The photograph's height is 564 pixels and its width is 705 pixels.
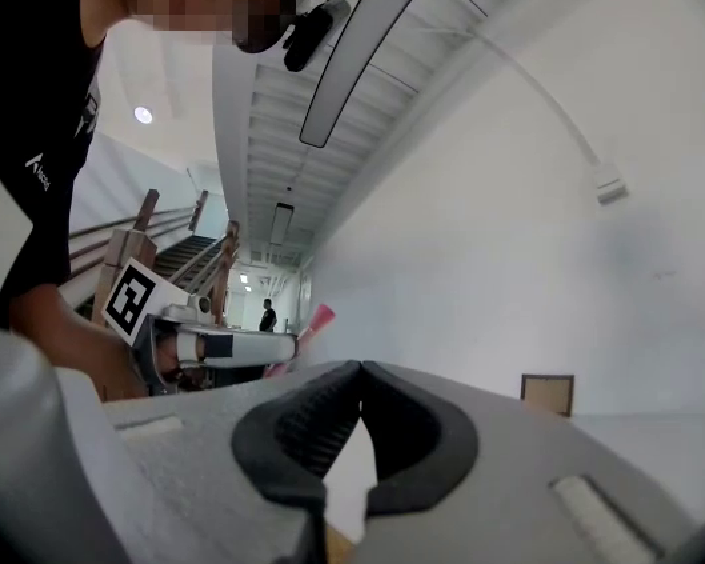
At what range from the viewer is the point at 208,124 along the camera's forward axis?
234.0 cm

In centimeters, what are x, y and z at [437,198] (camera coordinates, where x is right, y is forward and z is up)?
(44.7, 94.0, 43.5)

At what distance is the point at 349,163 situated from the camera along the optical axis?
75.26 inches

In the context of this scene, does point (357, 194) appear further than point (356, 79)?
Yes

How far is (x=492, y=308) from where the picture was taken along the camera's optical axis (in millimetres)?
643

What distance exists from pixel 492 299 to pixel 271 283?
15.905 feet

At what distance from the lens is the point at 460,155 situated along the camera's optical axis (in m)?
0.799

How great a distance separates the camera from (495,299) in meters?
0.637

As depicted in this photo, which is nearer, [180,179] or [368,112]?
[368,112]

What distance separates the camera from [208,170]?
3.410 metres

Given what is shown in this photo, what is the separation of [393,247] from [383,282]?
0.247 metres

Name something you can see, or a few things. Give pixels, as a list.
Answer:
- small wooden-framed panel (548, 394)

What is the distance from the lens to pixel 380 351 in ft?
4.217

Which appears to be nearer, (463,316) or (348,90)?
(463,316)

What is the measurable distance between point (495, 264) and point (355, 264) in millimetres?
1268

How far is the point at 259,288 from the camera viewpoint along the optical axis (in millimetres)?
4791

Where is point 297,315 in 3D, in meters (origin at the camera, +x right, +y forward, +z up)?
(-1.063, 3.874, -0.658)

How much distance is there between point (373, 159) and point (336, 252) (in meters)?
1.109
